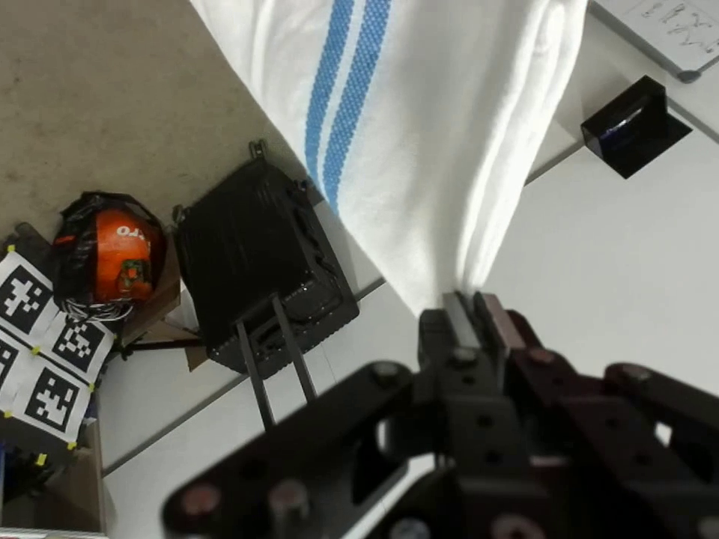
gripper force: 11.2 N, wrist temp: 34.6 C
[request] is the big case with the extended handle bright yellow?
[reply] No, it's black.
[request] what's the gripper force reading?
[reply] 11.2 N
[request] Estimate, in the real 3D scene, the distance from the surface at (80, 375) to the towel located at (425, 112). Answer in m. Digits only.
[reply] 1.64
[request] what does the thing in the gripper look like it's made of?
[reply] It looks like woven fabric, probably cotton.
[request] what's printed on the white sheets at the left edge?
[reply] They have black and white square marker patterns that look like fiducial tags.
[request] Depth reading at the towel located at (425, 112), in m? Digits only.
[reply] 0.20
